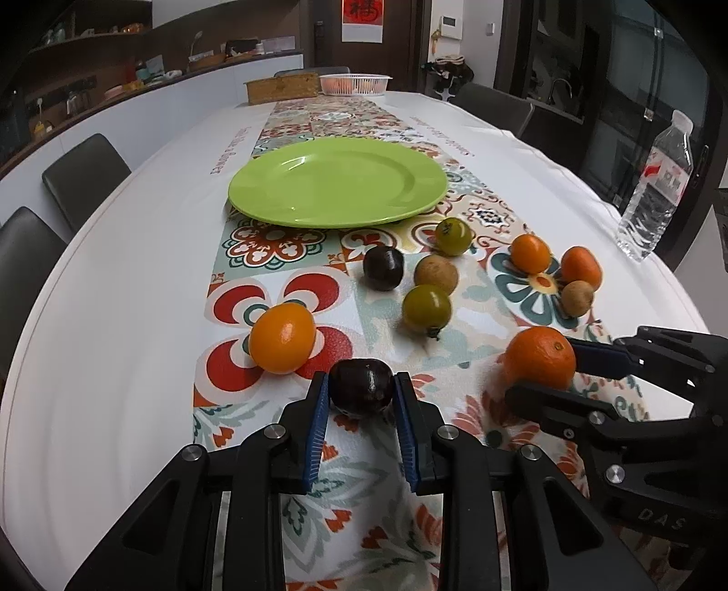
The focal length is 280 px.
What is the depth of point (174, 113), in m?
1.149
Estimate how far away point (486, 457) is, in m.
0.064
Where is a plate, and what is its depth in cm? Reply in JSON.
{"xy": [337, 181], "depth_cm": 26.5}
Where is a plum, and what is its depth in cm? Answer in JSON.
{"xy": [361, 386], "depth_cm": 11.0}
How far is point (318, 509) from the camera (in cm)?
9.7
